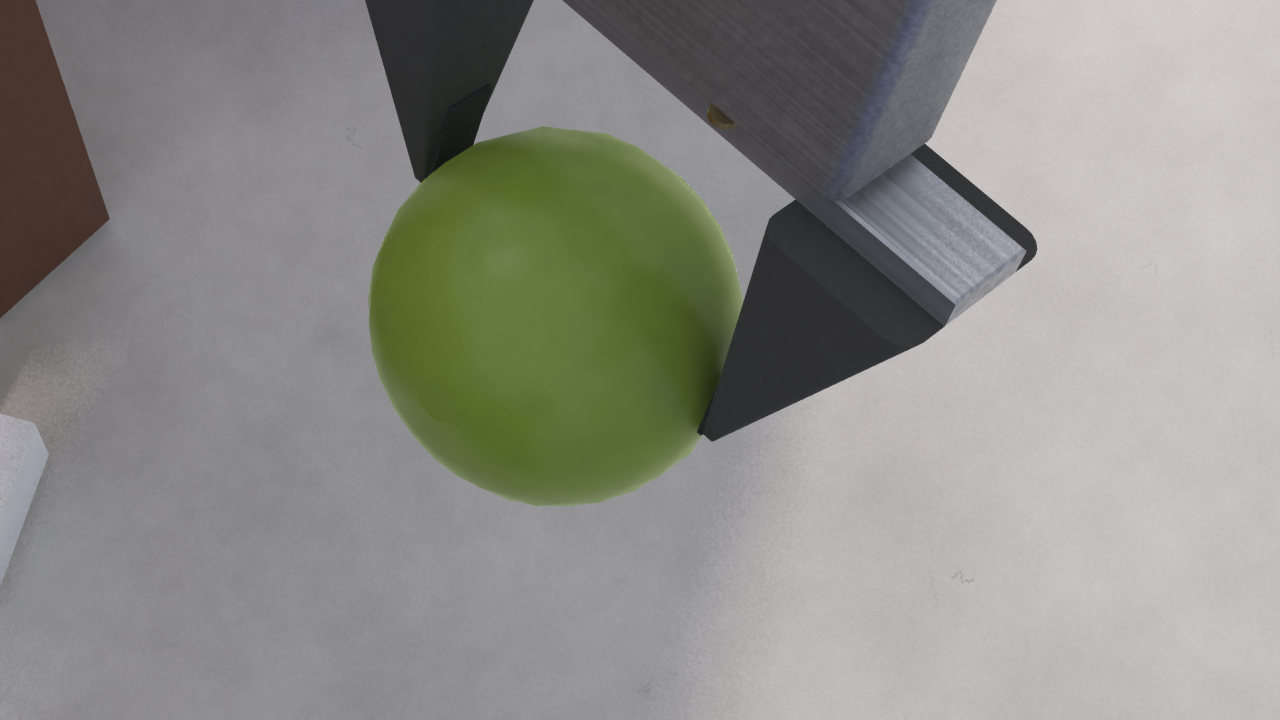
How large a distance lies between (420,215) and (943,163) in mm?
87

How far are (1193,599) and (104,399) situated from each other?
249 millimetres

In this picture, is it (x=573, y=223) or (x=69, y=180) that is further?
(x=69, y=180)

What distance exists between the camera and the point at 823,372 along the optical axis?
0.498 m

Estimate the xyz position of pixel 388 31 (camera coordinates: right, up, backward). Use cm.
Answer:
(-4.1, 5.3, -53.3)

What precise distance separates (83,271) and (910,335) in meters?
0.327

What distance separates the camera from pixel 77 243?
0.759 metres

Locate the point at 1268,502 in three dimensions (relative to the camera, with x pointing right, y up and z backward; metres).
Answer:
(0.142, -0.032, -0.745)

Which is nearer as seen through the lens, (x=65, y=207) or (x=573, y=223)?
(x=573, y=223)

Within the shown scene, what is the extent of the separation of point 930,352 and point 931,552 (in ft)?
0.158

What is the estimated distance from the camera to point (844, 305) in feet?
1.580

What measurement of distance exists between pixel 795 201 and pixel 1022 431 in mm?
269

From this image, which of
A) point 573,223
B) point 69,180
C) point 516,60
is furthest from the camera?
point 516,60

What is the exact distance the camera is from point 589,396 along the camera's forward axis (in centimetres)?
52.3

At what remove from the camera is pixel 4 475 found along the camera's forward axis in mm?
719

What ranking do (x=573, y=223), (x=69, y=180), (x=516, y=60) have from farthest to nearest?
(x=516, y=60) > (x=69, y=180) > (x=573, y=223)

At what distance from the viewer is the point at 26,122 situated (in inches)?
27.40

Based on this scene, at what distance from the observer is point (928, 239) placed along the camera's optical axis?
48.6 centimetres

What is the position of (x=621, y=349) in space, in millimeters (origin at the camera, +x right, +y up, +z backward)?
(-3, 2, -522)

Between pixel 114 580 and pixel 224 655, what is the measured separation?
0.031 m

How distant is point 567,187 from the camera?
527 mm

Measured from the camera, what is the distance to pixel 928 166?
50.4 cm
